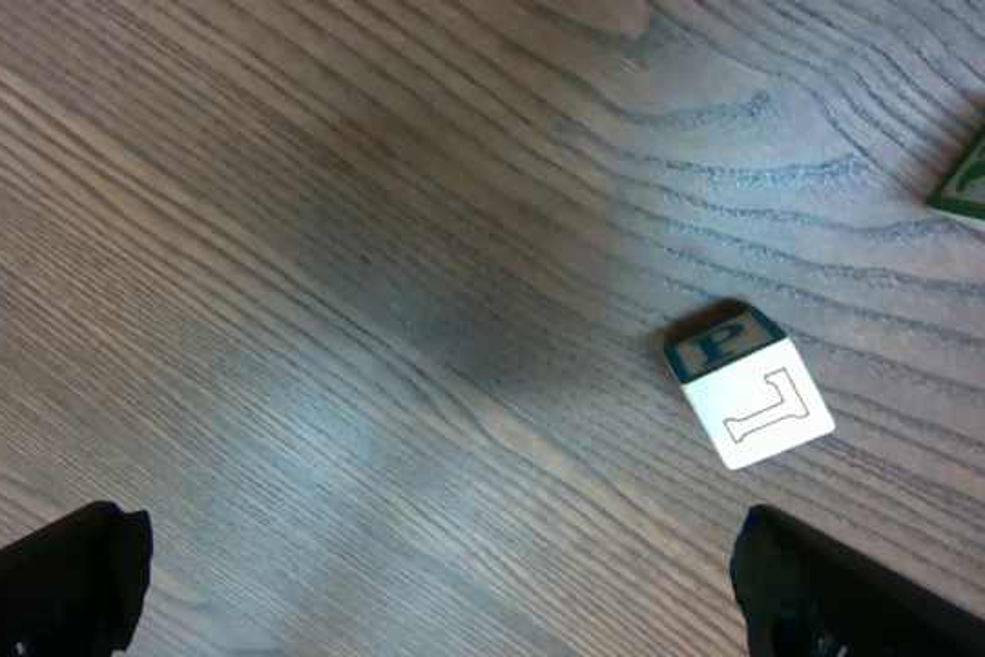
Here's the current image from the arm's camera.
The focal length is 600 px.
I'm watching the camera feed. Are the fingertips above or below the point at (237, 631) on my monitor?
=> above
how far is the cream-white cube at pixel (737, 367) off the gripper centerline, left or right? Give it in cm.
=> right: 8.5
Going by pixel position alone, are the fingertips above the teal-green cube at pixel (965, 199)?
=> no
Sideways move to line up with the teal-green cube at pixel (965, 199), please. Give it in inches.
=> right: 5.4
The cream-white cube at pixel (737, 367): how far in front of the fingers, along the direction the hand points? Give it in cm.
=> 6.5
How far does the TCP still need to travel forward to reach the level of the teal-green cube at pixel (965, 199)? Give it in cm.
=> 7.5
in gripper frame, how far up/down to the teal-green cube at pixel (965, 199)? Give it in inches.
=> up: 1.5
